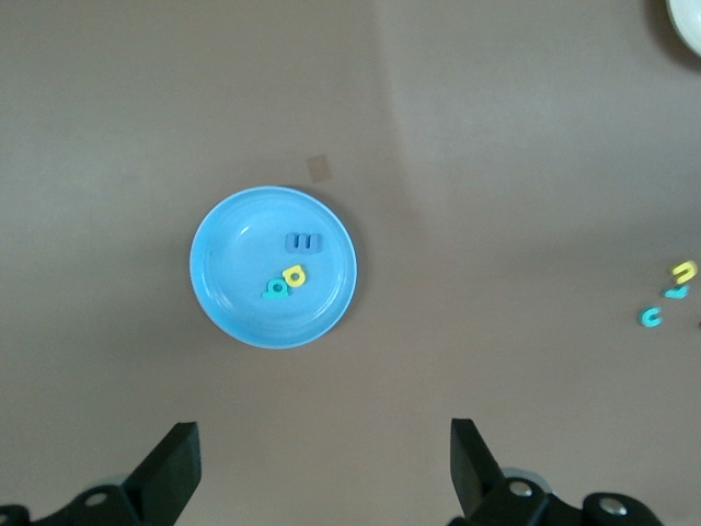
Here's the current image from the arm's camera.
Q: For this image, determine the depth of the blue plate at column 230, row 275. Give it in cm. Tell me briefly.
A: That's 52.4 cm.
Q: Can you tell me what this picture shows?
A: A blue plate holding a few small colourful letter-shaped pieces sits on a plain greyish-beige surface, with more pieces off to the right and black gripper parts along the bottom edge.
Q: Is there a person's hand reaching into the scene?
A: No, there is no hand in view.
Q: Please compute the straight-line distance between the blue plate at column 230, row 275 and point column 22, row 128. Give it in cm. Tell me briefly.
A: It's about 29.0 cm.
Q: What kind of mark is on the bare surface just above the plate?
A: A small, faint brownish square
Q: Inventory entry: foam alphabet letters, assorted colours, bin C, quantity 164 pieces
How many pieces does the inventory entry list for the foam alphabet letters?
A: The entry lists 164 pieces.
Q: checking depth order, point column 527, row 21 or point column 342, row 444 nearer the camera? Tell me briefly.
A: Should be point column 527, row 21.
